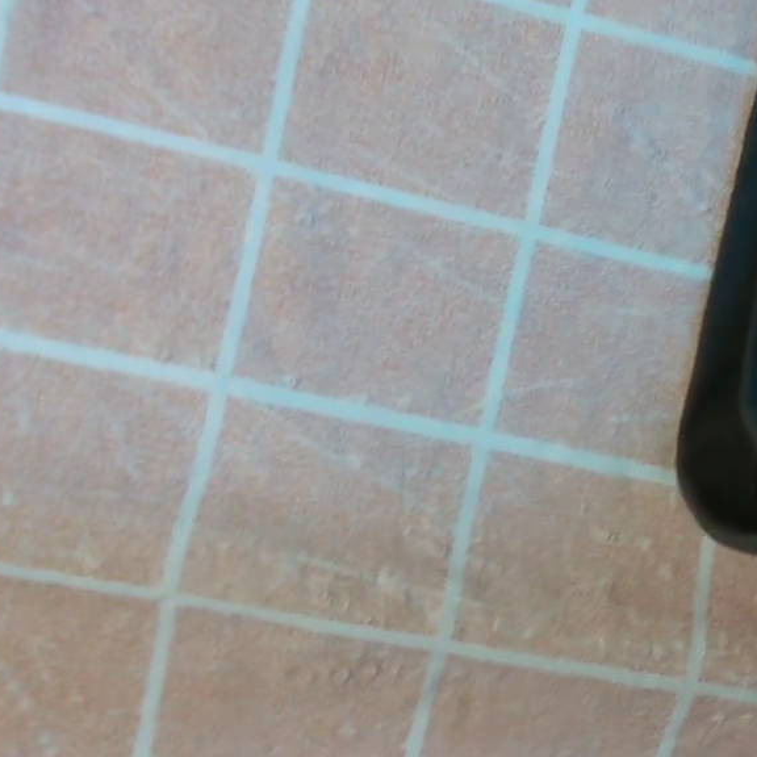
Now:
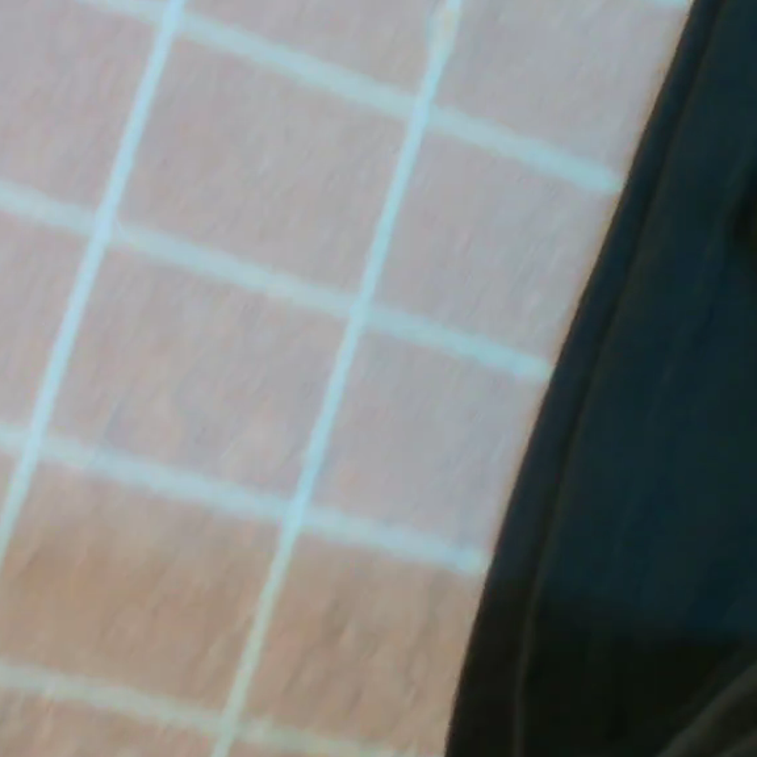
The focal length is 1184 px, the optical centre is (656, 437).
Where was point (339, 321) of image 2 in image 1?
out of view
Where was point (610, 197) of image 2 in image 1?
out of view
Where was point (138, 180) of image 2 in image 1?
out of view
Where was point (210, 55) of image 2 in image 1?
out of view
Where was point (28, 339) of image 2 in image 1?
out of view
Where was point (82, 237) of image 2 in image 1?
out of view
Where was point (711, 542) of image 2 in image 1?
out of view
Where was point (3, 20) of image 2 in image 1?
out of view
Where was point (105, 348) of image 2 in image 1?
out of view
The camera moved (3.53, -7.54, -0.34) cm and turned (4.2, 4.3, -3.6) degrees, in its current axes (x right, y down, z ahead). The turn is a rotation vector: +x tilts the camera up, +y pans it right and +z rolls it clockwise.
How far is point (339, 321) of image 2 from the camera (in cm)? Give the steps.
Same point in image 1: out of view, so can't triangulate
Depth ~ 23.6 cm
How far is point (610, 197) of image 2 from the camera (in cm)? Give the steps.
Same point in image 1: out of view, so can't triangulate
Depth ~ 24.8 cm
